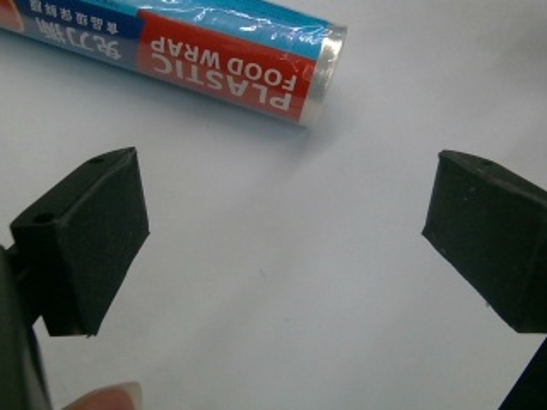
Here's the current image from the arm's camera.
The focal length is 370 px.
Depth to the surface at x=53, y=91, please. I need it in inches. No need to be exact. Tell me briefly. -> 9 in from the camera.
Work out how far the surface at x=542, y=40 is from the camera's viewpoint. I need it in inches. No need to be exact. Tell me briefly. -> It's 12 in away.
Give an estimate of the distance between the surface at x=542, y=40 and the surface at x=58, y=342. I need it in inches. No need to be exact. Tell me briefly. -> Best guess: 16 in.
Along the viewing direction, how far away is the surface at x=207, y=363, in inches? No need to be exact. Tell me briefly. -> Somewhere near 7 in.
